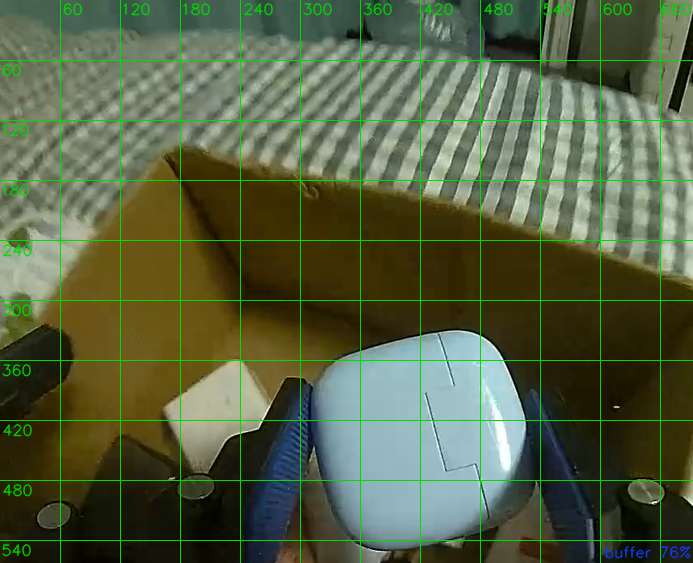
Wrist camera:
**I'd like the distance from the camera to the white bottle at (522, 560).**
15.7 cm

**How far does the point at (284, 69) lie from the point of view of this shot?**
40.8 cm

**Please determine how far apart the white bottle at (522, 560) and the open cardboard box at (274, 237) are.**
16.6 cm

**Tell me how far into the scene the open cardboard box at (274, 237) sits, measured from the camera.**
21.8 cm

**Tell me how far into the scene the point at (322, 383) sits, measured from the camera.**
11.4 cm

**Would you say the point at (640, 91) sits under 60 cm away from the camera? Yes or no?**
no

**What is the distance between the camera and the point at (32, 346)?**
12.4 cm

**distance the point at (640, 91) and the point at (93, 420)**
167.9 cm

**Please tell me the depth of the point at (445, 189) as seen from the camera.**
28.6 cm

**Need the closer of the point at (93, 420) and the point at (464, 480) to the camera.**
the point at (464, 480)

